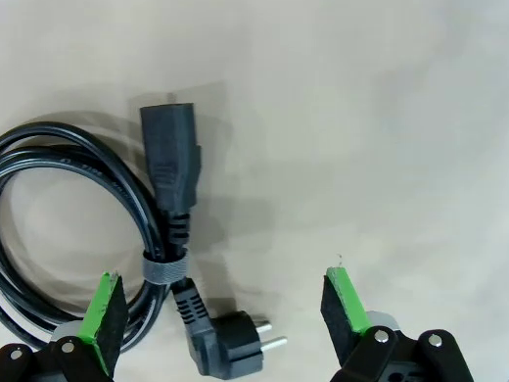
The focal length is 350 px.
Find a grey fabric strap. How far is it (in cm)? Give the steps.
Location: (159, 273)
Endpoints: (143, 272), (186, 268)
Size in pixels = sqrt((186 - 143)^2 + (272 - 268)^2) = 43 px
Physical size: about 2.0 cm
Depth = focal length * physical size / size in pixels = 350 * 2.0 / 43 = 16.3 cm
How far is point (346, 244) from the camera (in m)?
0.188
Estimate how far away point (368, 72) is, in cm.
15.6
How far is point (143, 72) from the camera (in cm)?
15.2
